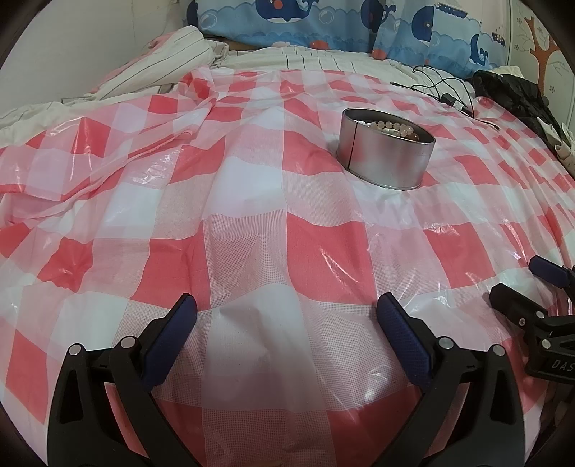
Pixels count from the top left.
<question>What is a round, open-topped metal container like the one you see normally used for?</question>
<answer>It is normally used for holding small items or food.</answer>
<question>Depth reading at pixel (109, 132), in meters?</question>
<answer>0.215 metres</answer>
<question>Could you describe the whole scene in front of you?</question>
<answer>A crinkled red-and-white checked plastic sheet covers most of the surface in front of me, and an open round metal tin with small pale round pieces inside sits on it. Behind it are pale fabric, a dark cable, some black material and blue fabric printed with whales. Black gripper parts show along the bottom and right edges of my view.</answer>
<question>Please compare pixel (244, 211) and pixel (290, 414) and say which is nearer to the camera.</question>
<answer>Pixel (290, 414)</answer>
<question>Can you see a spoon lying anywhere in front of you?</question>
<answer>No, I don't see a spoon anywhere in view.</answer>
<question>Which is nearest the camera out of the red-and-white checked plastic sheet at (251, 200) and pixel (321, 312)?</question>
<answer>Pixel (321, 312)</answer>
